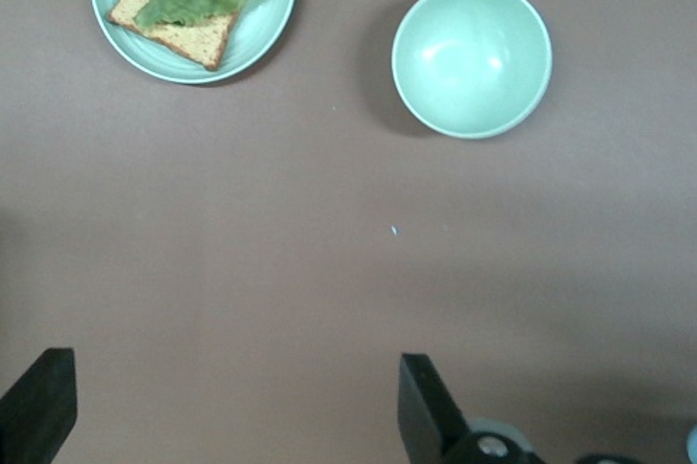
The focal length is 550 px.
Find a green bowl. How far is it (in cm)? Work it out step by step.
Position in the image: (472, 54)
Opposite edges: (392, 59), (551, 59)
Span in pixels = 551 - 392 = 159 px
Actual span: about 13.5 cm
Distance from the camera = focal length * actual span / span in pixels = 550 * 13.5 / 159 = 46.7 cm
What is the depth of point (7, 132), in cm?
57.0
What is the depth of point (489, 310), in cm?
54.1
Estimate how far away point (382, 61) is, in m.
0.53
